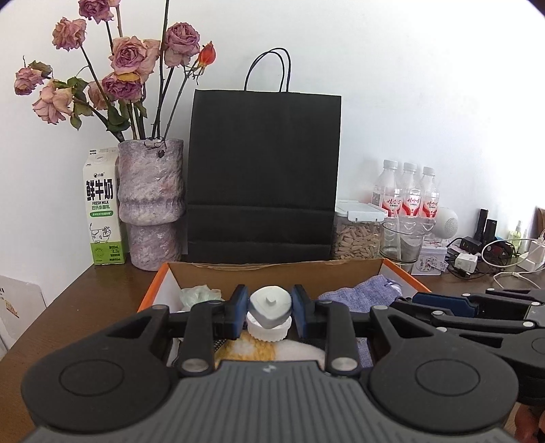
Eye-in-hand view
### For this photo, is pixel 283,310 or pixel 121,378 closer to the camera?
Pixel 121,378

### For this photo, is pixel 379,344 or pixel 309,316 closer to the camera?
Pixel 379,344

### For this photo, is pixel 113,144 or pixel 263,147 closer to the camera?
Pixel 263,147

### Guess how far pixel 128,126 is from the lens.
0.359 m

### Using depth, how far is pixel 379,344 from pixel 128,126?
0.451 m

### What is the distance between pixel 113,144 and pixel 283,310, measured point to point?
0.540 m

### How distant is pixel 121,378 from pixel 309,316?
0.077 m

